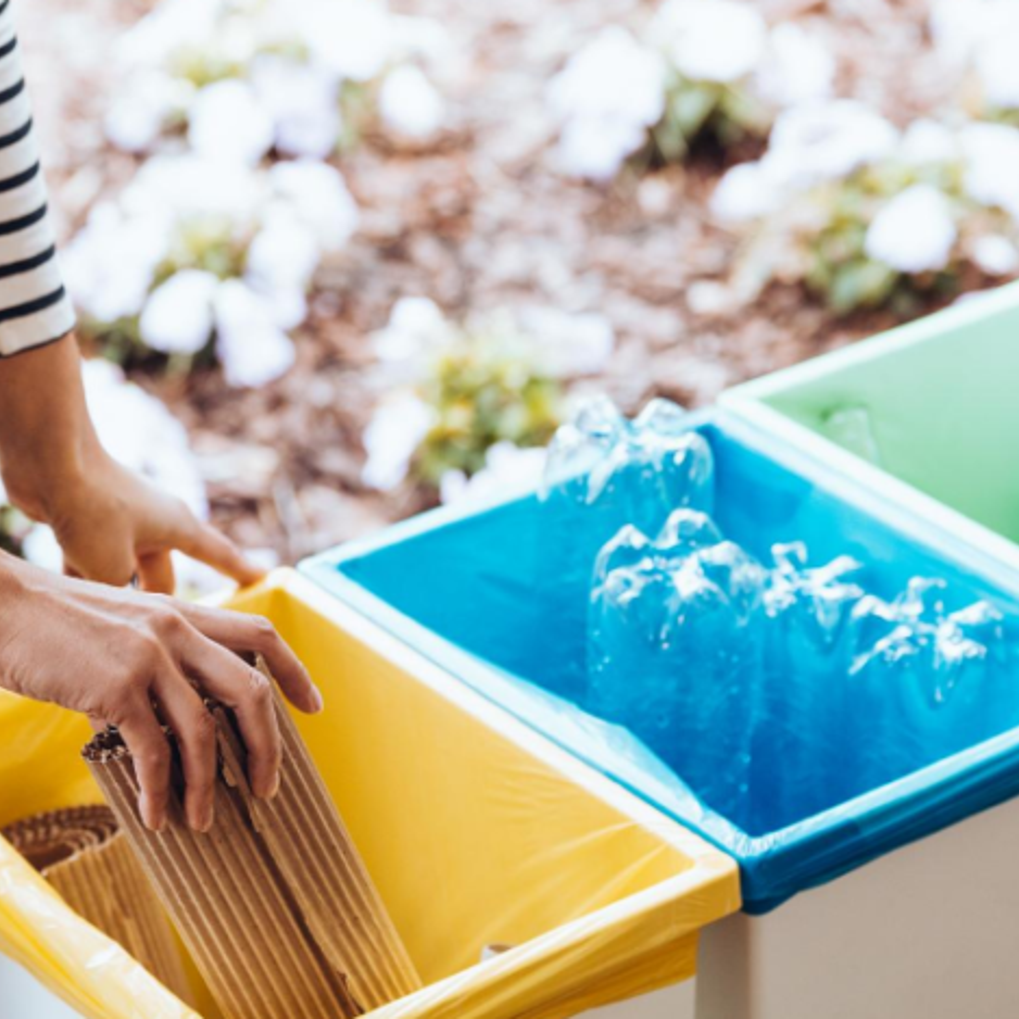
<question>So how far away from us is the corrugated cardboard located at column 103, row 883 in this picture in feet?</question>
<answer>4.6 feet.</answer>
